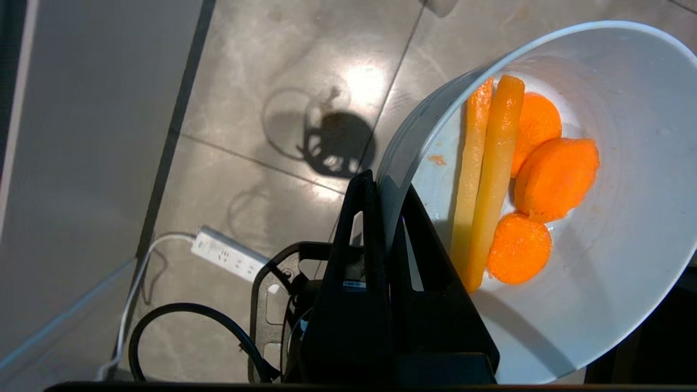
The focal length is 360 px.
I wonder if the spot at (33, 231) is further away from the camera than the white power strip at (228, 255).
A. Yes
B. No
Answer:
B. No
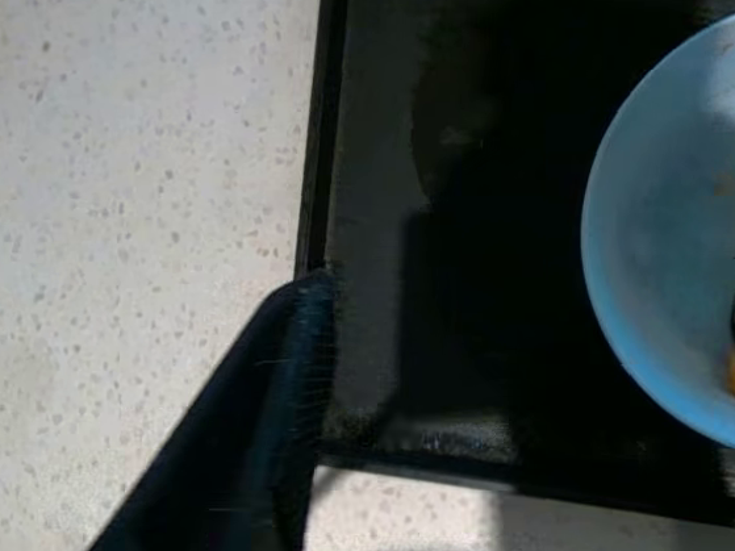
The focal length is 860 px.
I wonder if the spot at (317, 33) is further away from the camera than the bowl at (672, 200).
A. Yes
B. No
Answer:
A. Yes
